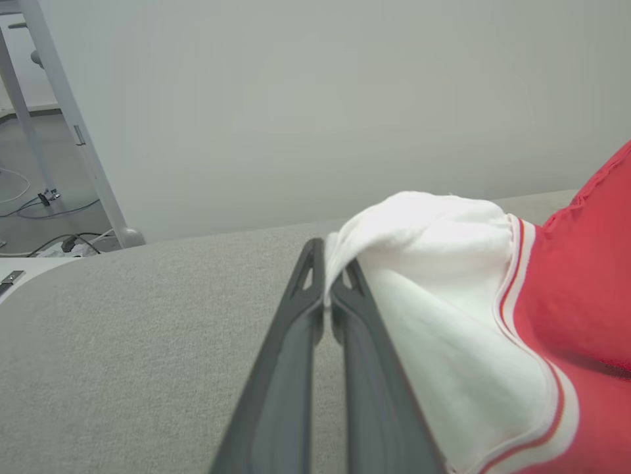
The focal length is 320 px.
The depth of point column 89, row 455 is 211 mm.
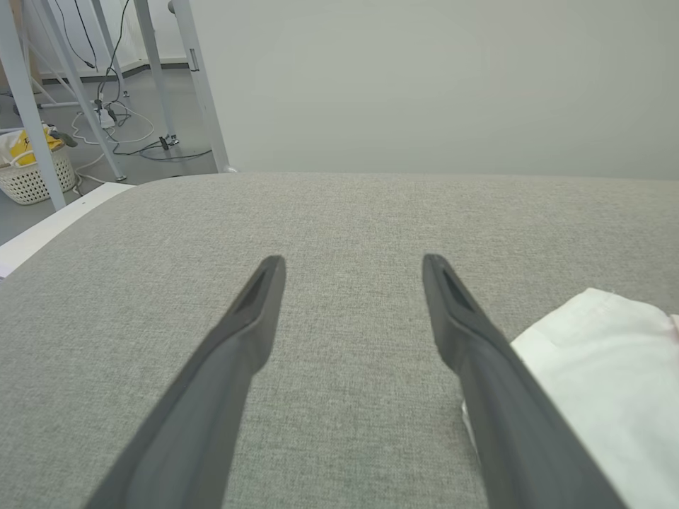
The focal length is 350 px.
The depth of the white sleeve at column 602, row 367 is 174 mm.
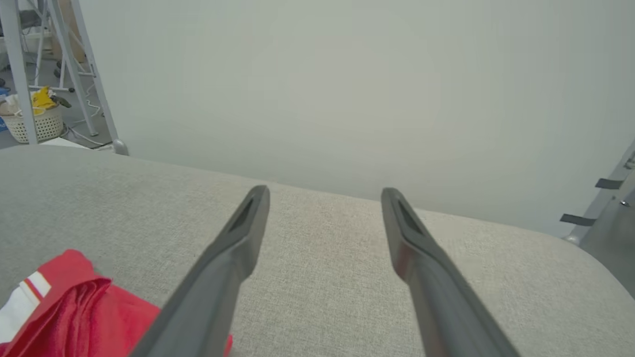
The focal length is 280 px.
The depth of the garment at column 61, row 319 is 192 mm.
